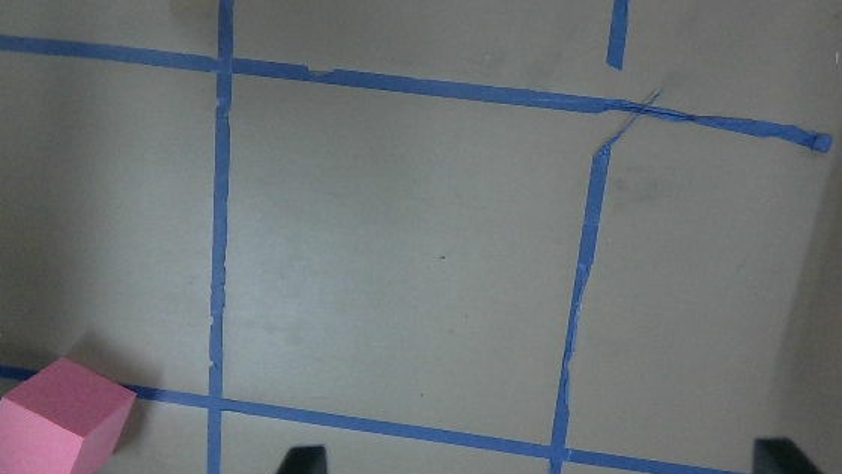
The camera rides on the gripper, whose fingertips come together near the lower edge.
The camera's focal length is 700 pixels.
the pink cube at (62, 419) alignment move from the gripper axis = left: 28.5 centimeters, down: 10.7 centimeters
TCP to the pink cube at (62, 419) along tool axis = 27.3 centimeters
